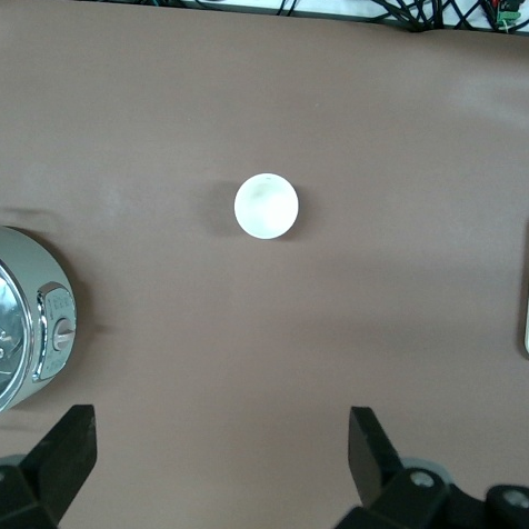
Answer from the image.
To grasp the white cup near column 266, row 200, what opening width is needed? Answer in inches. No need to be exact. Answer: Around 3 inches across.
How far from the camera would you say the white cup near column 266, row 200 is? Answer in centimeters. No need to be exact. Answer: Roughly 53 centimeters from the viewpoint.
